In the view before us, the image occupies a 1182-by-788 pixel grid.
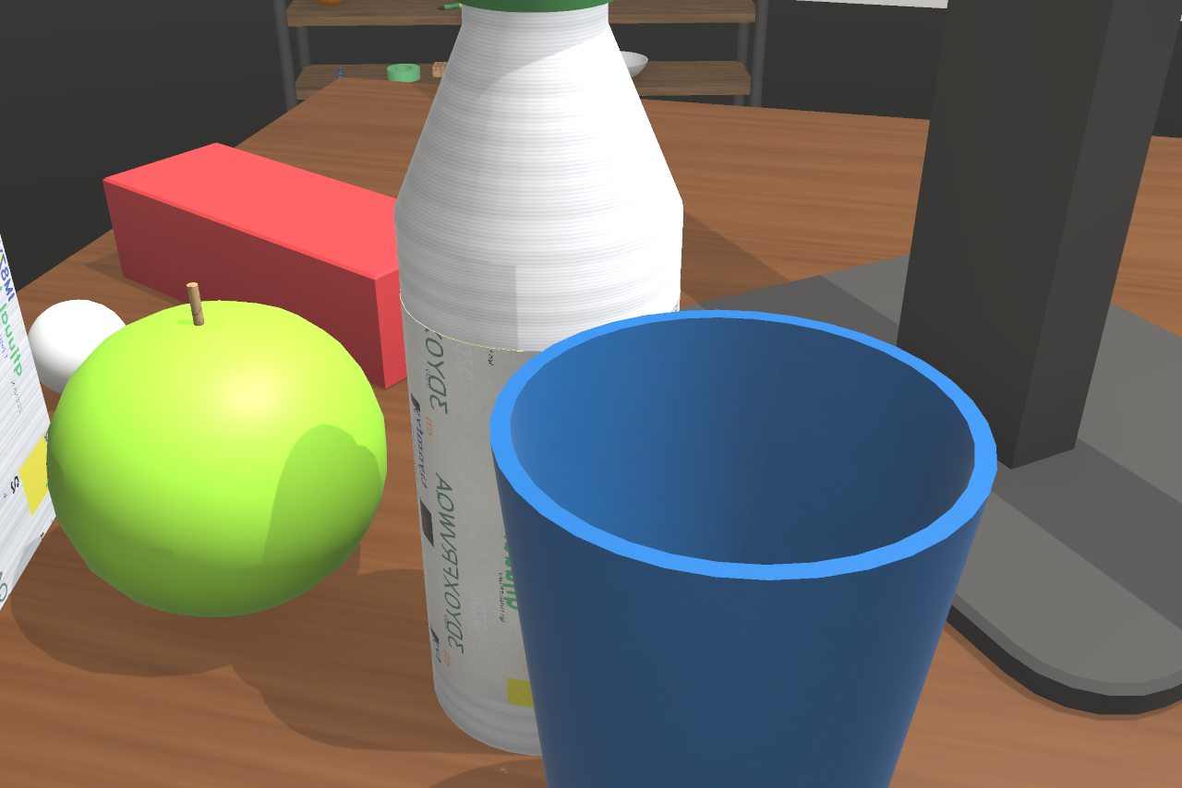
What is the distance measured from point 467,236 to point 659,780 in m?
0.096

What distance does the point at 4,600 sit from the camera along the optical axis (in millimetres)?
311

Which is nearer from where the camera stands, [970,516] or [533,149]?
[970,516]

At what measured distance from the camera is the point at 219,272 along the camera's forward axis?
44.0cm

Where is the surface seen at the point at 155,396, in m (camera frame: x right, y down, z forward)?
(-0.097, 0.001, 0.268)

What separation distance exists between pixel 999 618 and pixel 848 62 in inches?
150.78

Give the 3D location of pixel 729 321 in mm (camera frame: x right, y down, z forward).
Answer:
(24, -13, 207)

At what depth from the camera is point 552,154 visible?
0.673 feet

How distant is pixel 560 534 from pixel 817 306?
0.303 m

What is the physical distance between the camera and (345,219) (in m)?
0.428

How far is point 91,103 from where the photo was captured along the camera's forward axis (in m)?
3.464

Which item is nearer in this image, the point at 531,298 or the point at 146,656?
the point at 531,298

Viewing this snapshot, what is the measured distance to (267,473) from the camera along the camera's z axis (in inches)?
10.59

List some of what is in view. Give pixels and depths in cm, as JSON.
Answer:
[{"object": "block", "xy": [267, 244], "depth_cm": 41.4}]

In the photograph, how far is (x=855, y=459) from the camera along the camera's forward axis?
20.6 cm

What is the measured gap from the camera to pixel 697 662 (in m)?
0.156

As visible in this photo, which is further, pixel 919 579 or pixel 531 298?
pixel 531 298

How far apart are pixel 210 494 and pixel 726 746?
0.146 metres
